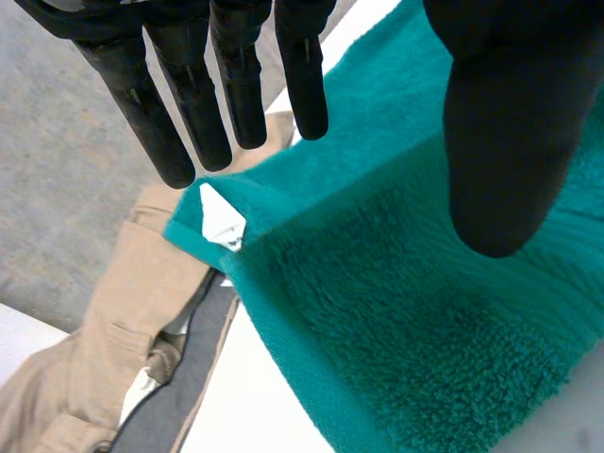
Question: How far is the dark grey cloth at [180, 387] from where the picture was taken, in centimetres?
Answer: 25.6

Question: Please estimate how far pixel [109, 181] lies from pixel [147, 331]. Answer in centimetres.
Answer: 37.5

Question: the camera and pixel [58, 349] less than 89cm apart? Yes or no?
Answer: yes

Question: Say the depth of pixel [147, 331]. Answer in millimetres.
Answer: 278

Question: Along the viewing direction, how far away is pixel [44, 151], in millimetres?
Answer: 525

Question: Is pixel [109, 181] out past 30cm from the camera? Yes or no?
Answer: yes

